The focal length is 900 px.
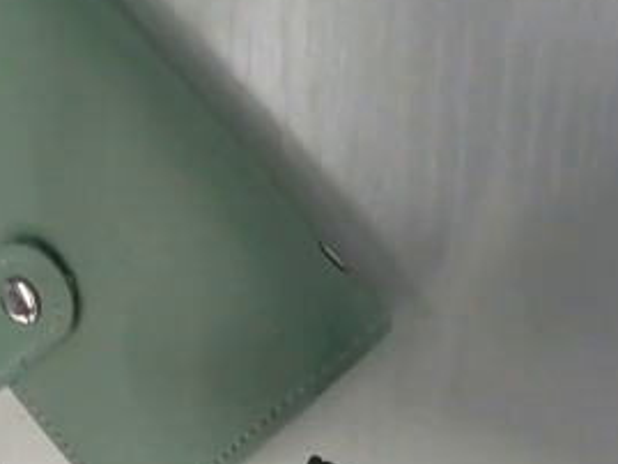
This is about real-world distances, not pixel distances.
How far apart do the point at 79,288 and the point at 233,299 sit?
0.03m

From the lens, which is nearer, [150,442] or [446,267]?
[446,267]

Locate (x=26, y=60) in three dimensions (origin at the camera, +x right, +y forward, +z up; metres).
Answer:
(-0.052, 0.167, 0.032)

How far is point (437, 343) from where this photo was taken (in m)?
0.16

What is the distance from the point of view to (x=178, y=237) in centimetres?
16.4

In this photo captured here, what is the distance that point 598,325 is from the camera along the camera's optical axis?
0.485 feet

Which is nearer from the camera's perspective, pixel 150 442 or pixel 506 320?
pixel 506 320

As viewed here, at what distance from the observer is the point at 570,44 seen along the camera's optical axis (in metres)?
0.14

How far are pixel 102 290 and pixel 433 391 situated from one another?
0.07 meters

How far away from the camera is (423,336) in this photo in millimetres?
161

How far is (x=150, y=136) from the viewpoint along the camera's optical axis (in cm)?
16.3

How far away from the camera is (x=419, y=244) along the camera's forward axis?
157mm

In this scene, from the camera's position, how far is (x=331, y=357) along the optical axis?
0.515 ft

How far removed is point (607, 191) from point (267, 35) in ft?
0.20

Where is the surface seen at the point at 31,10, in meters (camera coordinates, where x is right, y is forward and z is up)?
(-0.051, 0.165, 0.040)

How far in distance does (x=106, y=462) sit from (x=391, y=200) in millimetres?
84

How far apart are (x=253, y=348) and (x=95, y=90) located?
0.06 m

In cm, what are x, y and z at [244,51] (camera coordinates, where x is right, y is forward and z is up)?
(-1.2, 16.2, 3.1)

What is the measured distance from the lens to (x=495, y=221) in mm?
151
